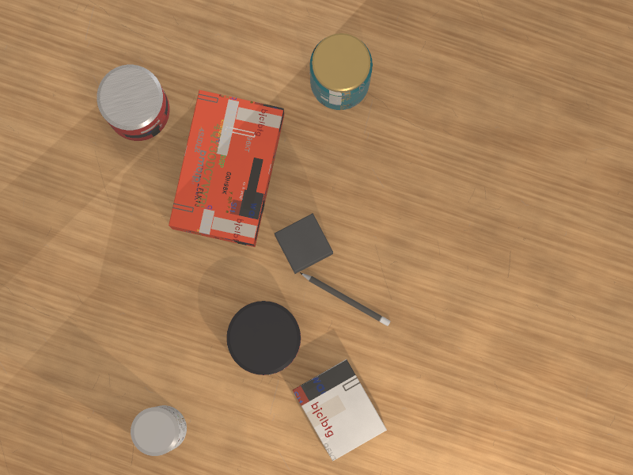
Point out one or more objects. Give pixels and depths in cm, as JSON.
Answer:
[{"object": "pen", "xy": [346, 299], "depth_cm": 226.3}]

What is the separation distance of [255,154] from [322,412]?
0.305m

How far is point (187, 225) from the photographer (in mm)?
2218

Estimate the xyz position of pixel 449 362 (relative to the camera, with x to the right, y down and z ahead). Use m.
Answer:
(0.155, 0.146, 2.265)

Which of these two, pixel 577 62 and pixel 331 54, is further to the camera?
pixel 577 62

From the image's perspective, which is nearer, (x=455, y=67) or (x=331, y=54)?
(x=331, y=54)

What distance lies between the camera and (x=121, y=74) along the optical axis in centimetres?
217.7

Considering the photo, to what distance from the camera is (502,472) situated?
7.401ft

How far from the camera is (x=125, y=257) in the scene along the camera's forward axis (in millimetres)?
2273

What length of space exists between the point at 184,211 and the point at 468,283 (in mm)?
341

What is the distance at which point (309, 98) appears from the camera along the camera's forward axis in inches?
90.01

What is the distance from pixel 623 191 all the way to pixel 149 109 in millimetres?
563

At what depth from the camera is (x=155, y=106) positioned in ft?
7.135

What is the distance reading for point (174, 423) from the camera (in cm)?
212.7

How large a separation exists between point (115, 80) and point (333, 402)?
0.442 metres

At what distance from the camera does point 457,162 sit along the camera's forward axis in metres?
2.281

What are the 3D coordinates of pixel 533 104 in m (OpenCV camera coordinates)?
(0.255, -0.156, 2.286)
